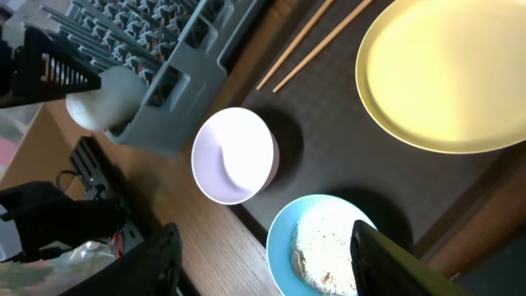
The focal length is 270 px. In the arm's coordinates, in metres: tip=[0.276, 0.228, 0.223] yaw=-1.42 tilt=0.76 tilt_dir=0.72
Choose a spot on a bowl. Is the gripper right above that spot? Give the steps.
Bowl: at (234, 150)
Spot straight below the gripper: (351, 215)
Gap right in the picture ≈ -0.154 m
Gap up in the picture ≈ 0.082 m
Picture right, in the arm's axes = (cos(yaw), sin(yaw)) = (cos(-1.42), sin(-1.42)) = (0.150, -0.989)
Picture up, in the arm's axes = (-sin(yaw), cos(yaw)) = (0.989, 0.150)
Move = gap right × picture right + gap up × picture up = -0.154 × (0.150, -0.989) + 0.082 × (0.989, 0.150) = (0.058, 0.165) m
Target = tip + move = (0.276, 0.228) + (0.058, 0.165) = (0.334, 0.393) m
Length of the move = √(0.058² + 0.165²) = 0.175 m
Lined up (within 0.02 m)? 0.175 ≥ 0.02, so no
